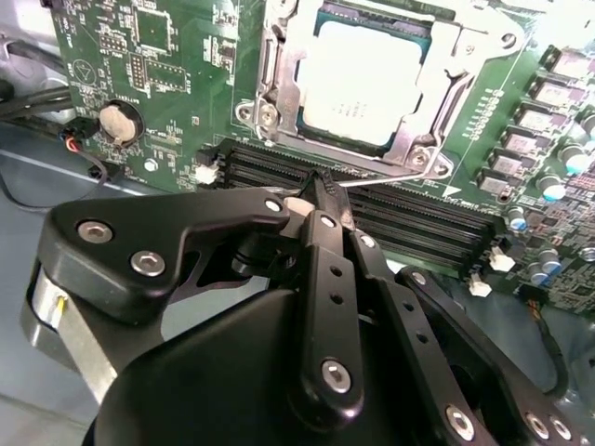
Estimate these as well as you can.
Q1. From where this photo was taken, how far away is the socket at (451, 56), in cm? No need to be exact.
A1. 13 centimeters.

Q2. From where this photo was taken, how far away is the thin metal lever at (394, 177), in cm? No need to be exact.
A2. 17 centimeters.

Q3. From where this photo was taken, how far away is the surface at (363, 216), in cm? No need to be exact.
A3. 19 centimeters.

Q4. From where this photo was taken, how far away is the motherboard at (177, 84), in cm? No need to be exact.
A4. 17 centimeters.

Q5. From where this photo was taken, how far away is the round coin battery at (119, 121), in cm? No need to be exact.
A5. 19 centimeters.

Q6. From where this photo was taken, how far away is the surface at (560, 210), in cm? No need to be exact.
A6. 17 centimeters.

